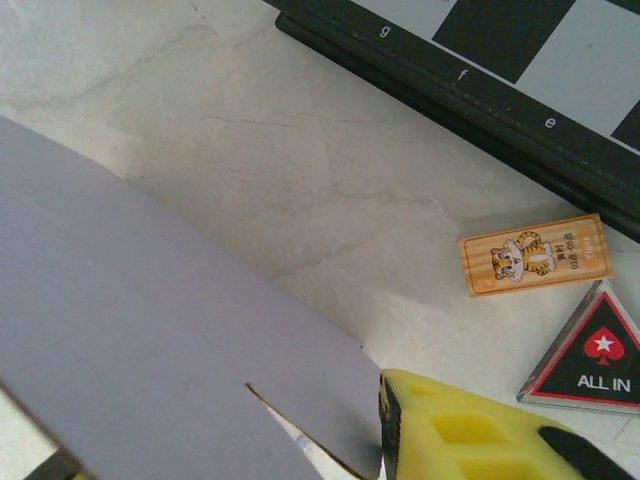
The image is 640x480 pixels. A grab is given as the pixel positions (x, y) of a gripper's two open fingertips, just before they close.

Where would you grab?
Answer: [[515, 204], [538, 308]]

